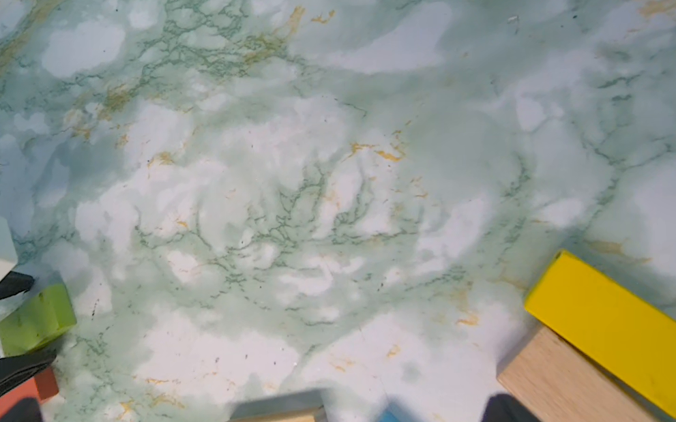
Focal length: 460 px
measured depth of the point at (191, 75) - 26.4 cm.
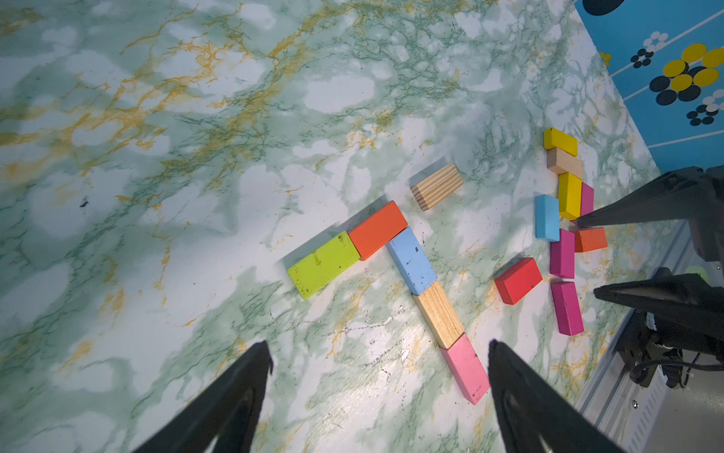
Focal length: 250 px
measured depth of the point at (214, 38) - 23.9 cm.
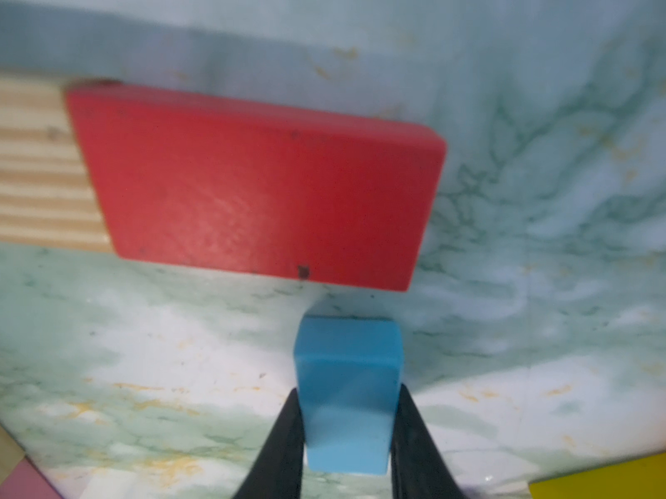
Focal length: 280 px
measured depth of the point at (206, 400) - 10.6 cm.
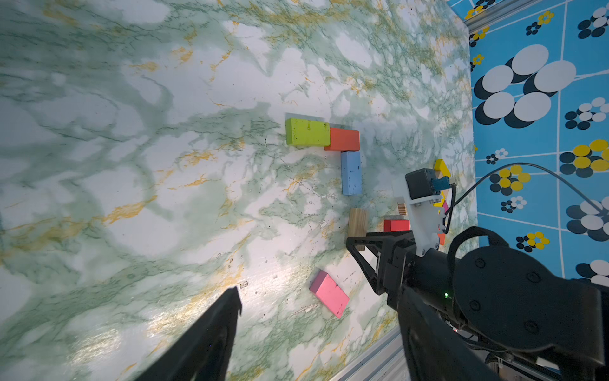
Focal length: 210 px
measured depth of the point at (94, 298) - 16.4 cm.
